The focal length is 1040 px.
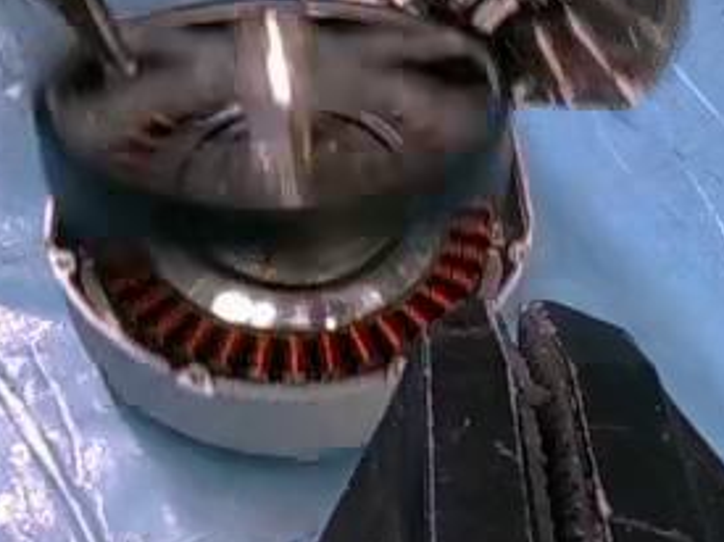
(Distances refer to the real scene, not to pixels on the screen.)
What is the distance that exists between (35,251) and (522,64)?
11.2 centimetres

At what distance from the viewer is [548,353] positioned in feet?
0.271

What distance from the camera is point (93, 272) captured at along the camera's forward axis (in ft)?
0.597

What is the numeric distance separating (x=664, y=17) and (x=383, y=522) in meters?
0.107

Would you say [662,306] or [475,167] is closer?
[475,167]

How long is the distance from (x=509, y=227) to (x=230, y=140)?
53 millimetres

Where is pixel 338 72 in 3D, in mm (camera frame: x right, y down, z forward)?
(-4, -37, 193)

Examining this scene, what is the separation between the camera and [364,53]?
0.193m

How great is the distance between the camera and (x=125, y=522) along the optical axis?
196mm

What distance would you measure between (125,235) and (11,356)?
0.053 m

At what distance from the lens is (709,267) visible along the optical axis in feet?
0.771

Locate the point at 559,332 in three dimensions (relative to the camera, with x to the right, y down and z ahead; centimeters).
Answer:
(1.6, 0.5, 8.5)

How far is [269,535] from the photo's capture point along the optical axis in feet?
0.645

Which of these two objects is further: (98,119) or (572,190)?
(572,190)

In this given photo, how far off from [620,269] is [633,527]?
0.565ft

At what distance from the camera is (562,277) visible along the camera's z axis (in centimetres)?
23.1

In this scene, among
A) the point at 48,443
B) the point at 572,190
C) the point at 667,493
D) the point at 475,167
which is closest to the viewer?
the point at 667,493

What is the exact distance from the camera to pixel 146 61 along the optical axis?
191mm

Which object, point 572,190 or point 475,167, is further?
point 572,190

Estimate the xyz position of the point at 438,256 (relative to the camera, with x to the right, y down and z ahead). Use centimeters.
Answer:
(1.4, -0.2, 18.3)

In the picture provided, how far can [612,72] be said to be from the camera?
0.170 metres

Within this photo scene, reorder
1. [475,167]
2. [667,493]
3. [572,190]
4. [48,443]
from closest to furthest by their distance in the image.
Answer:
[667,493]
[475,167]
[48,443]
[572,190]

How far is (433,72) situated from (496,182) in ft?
0.077
